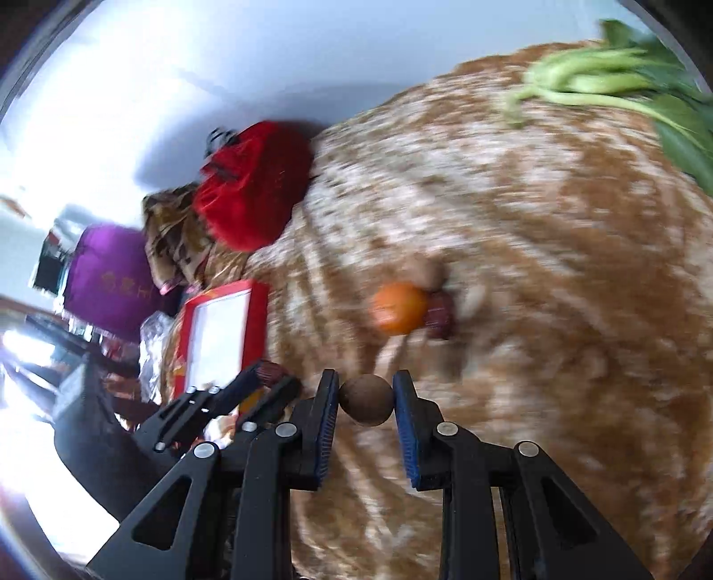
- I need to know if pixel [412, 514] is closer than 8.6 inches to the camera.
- Yes.
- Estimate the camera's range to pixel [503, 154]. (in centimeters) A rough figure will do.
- 15 centimeters.
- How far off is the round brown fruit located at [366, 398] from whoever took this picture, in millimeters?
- 111 millimeters.
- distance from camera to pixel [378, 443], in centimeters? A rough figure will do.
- 17 centimeters.
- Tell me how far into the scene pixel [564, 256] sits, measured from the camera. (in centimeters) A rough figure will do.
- 12 centimeters.
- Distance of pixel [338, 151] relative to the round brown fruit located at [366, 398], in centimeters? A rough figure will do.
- 25 centimeters.
